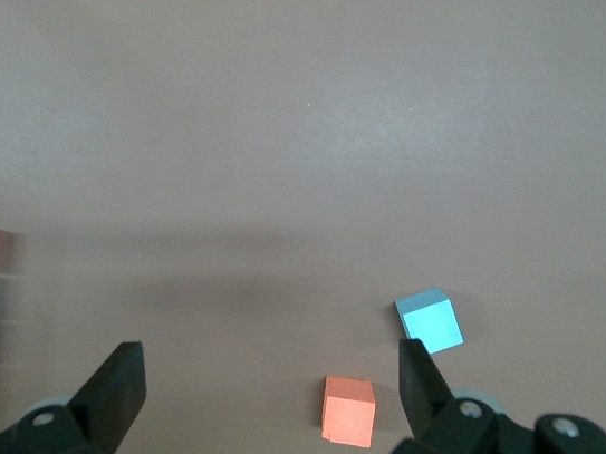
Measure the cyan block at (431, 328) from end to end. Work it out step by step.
True size: about 7.4 cm
Endpoints: (419, 293), (439, 350)
Apparent size = sqrt((439 - 419)^2 + (350 - 293)^2) = 60 px
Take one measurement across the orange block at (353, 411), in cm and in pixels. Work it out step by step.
True size: about 6.5 cm
Endpoints: (323, 408), (374, 414)
Apparent size = sqrt((374 - 323)^2 + (414 - 408)^2) = 51 px
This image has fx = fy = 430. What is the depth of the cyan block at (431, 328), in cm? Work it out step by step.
Depth = focal length * true size / apparent size = 430 * 7.4 / 60 = 53.0 cm
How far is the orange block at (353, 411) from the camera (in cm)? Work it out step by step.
Depth = focal length * true size / apparent size = 430 * 6.5 / 51 = 54.8 cm
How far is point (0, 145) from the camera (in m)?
0.60
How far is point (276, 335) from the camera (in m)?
0.60
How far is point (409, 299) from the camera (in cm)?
58.3
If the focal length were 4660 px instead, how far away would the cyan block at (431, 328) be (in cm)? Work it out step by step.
Depth = focal length * true size / apparent size = 4660 * 7.4 / 60 = 574.7 cm
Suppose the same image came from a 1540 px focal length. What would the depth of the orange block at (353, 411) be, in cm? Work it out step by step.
Depth = focal length * true size / apparent size = 1540 * 6.5 / 51 = 196.3 cm
